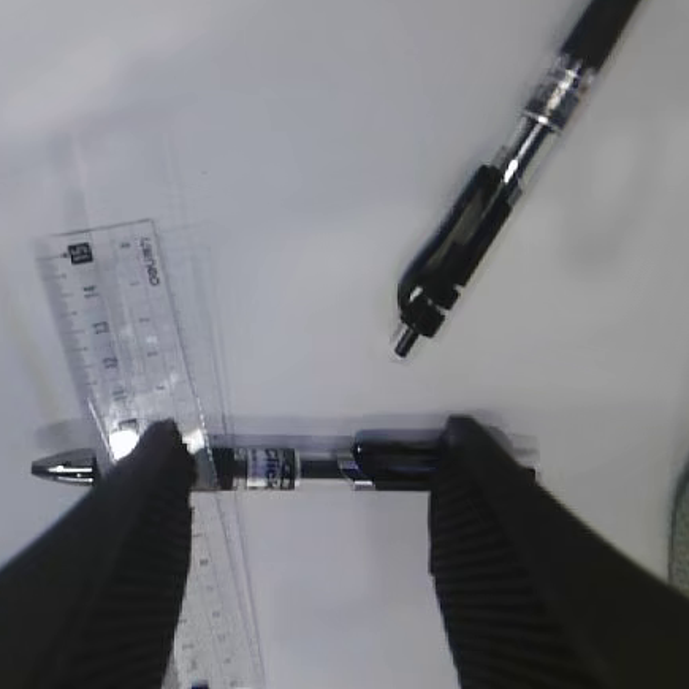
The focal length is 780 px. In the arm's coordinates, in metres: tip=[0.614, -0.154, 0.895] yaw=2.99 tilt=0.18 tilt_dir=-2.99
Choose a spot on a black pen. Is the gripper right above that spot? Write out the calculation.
Black pen: at (441, 270)
Where the gripper would land: (237, 242)
Gap right in the image ≈ 0.056 m
Gap up in the image ≈ -0.009 m
Image right, in the arm's axes = (cos(yaw), sin(yaw)) = (cos(2.99), sin(2.99)) = (-0.989, 0.151)
Image up, in the arm's axes = (-sin(yaw), cos(yaw)) = (-0.151, -0.989)
Move = gap right × image right + gap up × image up = 0.056 × (-0.989, 0.151) + (-0.009) × (-0.151, -0.989) = (-0.054, 0.017) m
New position = tip + move = (0.614, -0.154) + (-0.054, 0.017) = (0.560, -0.137) m
Distance to move = √((-0.054)² + 0.017²) = 0.057 m
Lined up (within 0.02 m)? 0.057 ≥ 0.02, so no
